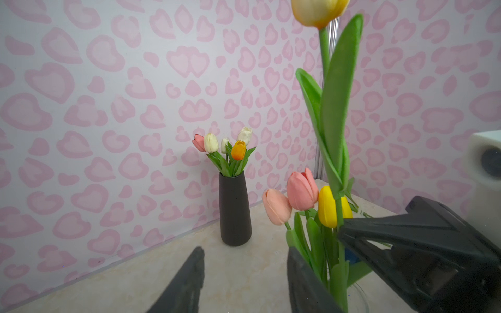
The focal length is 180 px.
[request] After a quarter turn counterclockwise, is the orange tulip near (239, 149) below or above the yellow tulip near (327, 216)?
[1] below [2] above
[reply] [1]
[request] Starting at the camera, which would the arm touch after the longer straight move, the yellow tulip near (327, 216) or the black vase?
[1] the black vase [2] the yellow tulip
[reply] [1]
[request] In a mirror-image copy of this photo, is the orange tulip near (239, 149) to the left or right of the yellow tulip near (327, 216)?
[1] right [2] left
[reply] [1]
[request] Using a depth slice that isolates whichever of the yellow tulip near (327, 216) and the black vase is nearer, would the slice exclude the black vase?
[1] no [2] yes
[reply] [2]
